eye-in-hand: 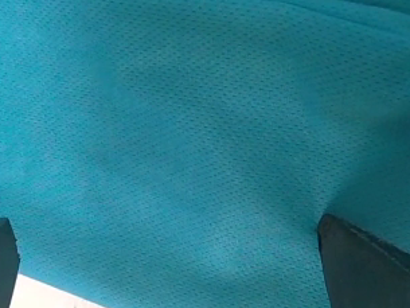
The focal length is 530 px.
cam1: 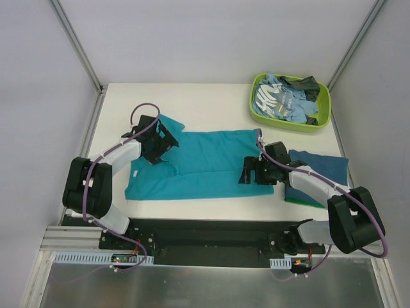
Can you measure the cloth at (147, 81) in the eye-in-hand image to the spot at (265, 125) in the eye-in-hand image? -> 3.8 centimetres
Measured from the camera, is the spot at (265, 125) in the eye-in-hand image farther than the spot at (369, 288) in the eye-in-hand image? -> yes
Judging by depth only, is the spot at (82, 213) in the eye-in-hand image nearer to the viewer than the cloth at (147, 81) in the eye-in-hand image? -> no
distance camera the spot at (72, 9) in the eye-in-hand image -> 15.7 centimetres
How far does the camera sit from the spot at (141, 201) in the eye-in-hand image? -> 16.8 centimetres
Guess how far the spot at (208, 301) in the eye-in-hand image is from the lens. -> 17.1 centimetres
